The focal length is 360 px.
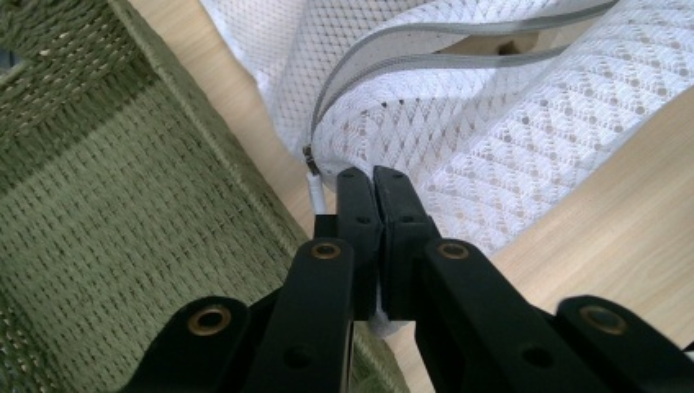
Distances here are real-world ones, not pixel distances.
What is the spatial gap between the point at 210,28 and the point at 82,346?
321mm

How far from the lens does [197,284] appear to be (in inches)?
12.72

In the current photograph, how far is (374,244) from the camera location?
87mm

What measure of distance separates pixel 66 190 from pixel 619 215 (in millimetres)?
514

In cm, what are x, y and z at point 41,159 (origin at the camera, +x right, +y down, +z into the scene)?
(-29.1, -3.6, 33.6)

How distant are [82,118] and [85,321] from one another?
0.626 feet

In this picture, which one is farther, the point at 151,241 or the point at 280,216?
the point at 151,241

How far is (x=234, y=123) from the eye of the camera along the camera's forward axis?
33.9 centimetres

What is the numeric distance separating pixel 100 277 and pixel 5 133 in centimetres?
15.7

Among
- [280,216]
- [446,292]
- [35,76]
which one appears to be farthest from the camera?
[35,76]

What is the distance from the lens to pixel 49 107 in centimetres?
32.9

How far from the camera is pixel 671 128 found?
0.326m

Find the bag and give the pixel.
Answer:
(491,140)

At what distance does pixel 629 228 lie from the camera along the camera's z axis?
32.0 centimetres

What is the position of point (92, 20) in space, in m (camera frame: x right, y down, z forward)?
(-0.206, -0.143, 0.285)

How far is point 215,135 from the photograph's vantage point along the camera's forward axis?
228 millimetres

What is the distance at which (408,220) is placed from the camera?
0.090 m

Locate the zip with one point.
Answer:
(426,63)

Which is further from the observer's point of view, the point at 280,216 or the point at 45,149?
the point at 45,149
